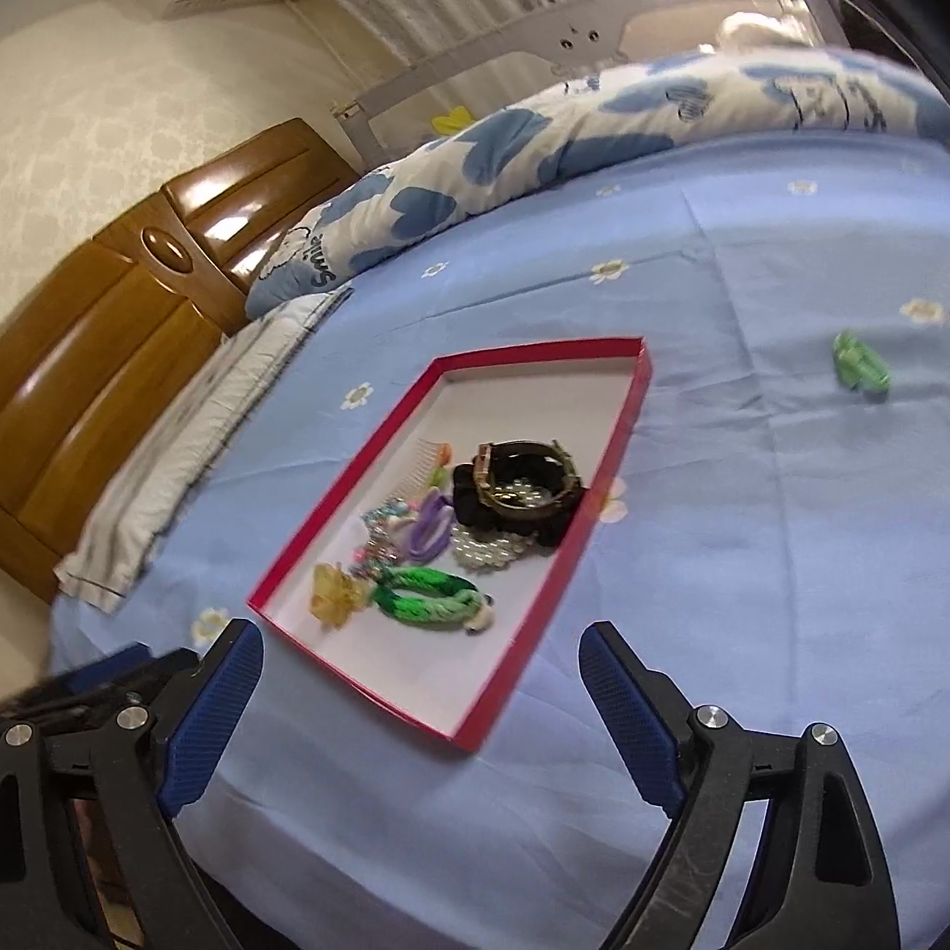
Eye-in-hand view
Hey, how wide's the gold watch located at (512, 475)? Approx. 5.9 centimeters
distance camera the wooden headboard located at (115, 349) Approx. 86.5 centimeters
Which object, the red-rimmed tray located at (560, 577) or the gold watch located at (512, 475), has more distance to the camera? The gold watch
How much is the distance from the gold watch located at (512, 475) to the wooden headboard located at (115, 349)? Approx. 104.6 centimeters
